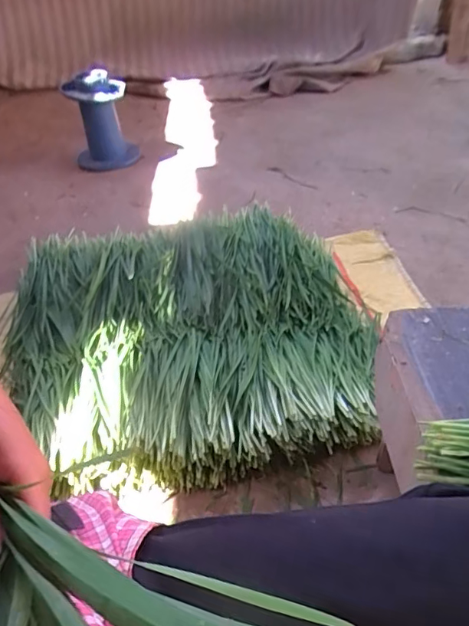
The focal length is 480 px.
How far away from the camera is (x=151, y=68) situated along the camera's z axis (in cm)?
248.7

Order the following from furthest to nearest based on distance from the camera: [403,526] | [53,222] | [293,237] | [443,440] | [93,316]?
[53,222], [293,237], [93,316], [443,440], [403,526]

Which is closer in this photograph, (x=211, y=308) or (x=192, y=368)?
(x=192, y=368)

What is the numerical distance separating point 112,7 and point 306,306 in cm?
203.1

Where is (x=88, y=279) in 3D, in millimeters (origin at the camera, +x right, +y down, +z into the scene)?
(-336, -77, 1110)

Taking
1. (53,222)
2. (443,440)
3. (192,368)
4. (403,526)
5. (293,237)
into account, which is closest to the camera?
(403,526)

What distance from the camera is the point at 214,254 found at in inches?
46.96

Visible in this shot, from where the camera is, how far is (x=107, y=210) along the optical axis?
1.57 m

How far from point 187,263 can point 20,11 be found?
6.553 ft

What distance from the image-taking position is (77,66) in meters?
2.44

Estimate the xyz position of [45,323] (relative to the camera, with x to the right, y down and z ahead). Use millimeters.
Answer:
(-404, 23, 1031)

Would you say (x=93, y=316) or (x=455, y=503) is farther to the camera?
(x=93, y=316)

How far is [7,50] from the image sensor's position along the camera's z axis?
234.5 cm

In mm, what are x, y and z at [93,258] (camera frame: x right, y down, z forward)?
(-341, -132, 1171)

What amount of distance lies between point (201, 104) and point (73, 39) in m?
0.69

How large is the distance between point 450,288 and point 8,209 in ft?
4.64

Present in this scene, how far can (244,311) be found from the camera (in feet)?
3.30

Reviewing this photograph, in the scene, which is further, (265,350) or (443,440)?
(265,350)

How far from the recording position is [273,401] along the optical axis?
2.669 ft

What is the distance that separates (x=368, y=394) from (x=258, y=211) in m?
0.64

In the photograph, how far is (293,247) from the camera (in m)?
1.22

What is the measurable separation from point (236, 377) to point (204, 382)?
2.29 inches

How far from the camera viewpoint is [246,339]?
938 mm
